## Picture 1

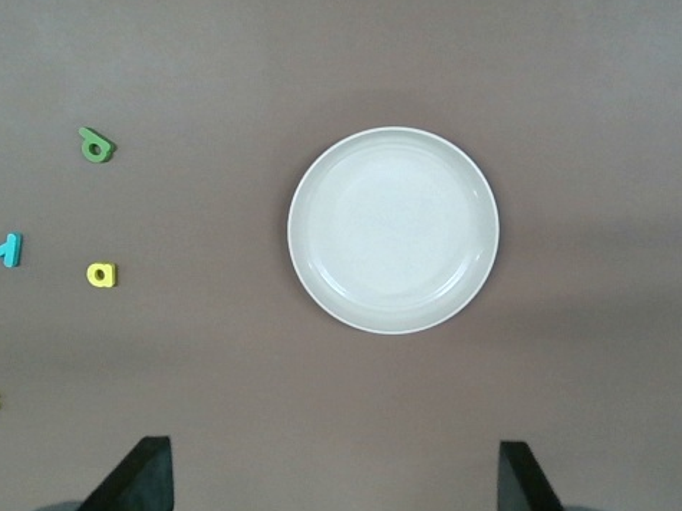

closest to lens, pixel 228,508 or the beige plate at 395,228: the beige plate at 395,228
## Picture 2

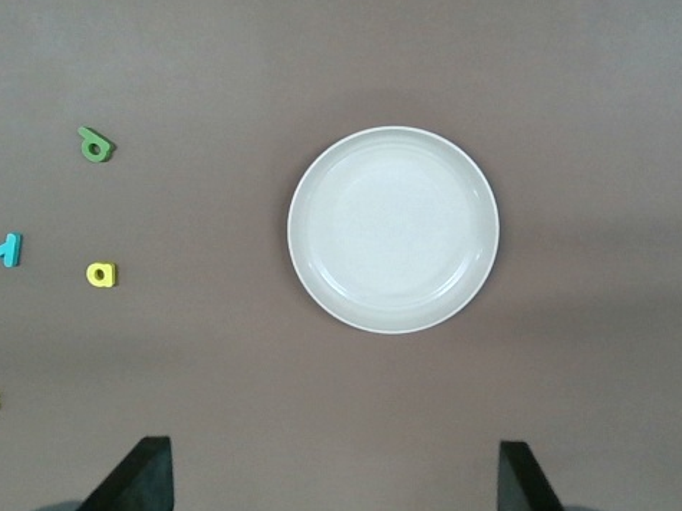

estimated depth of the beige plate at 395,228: 540 mm
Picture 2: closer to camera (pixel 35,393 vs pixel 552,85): pixel 552,85
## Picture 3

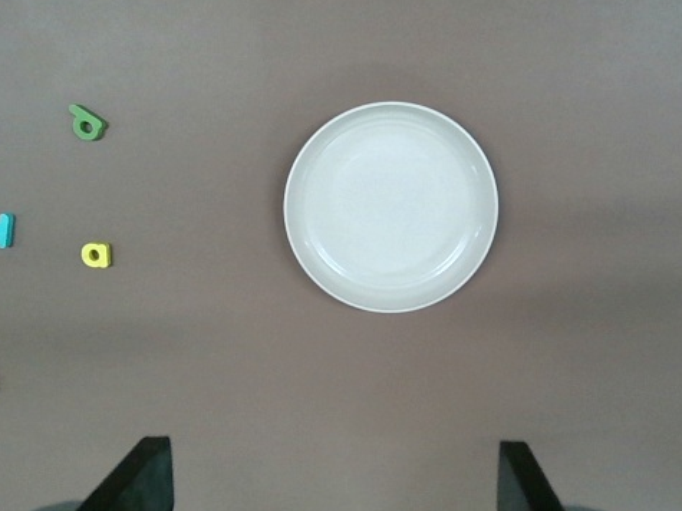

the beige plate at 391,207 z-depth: 533 mm
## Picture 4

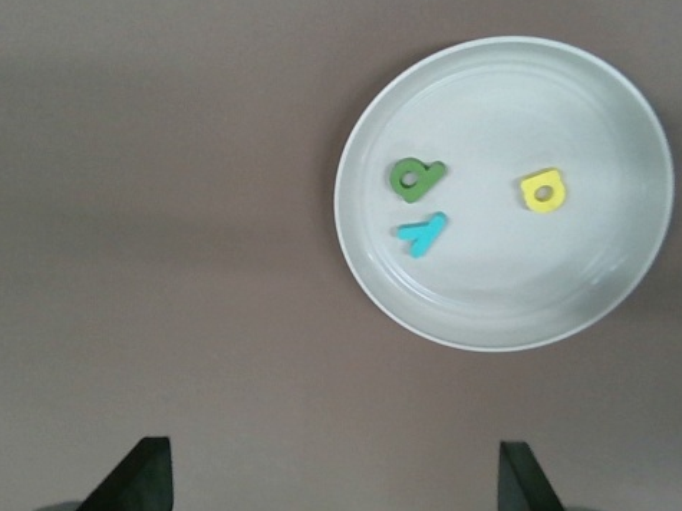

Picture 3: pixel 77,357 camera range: 598 mm
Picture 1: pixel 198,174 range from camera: 543 mm
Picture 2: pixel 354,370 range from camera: 582 mm
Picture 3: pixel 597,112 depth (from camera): 501 mm
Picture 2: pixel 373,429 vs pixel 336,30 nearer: pixel 336,30
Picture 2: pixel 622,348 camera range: 558 mm
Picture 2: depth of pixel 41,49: 523 mm
